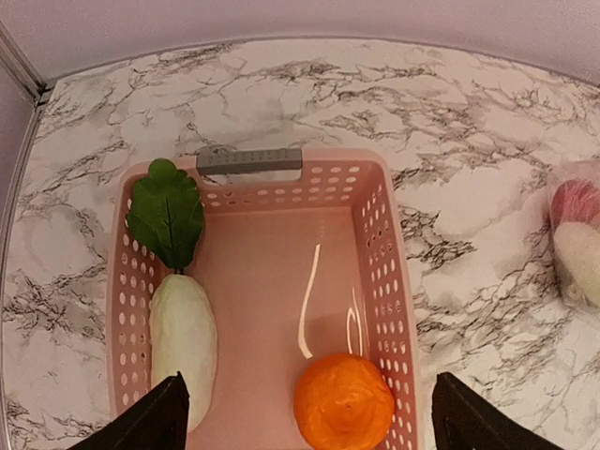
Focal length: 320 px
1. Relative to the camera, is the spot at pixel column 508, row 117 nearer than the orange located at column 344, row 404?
No
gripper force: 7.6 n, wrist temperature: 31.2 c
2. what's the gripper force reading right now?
the gripper force is 7.6 n.
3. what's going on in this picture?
a pink basket holding a white radish-like vegetable with a green leafy top and a round orange fruit sits on a marble-patterned surface, with dark gripper tips at the bottom edge.
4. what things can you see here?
basket, white vegetable with leaves, orange fruit, bagged items, gripper tips
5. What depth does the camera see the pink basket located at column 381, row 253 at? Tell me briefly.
Estimated at 24.2cm.
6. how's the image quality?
a bit soft and grainy, with dim, warm-tinted light
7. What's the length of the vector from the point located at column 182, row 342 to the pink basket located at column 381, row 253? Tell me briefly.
About 16.5cm, straight-line.
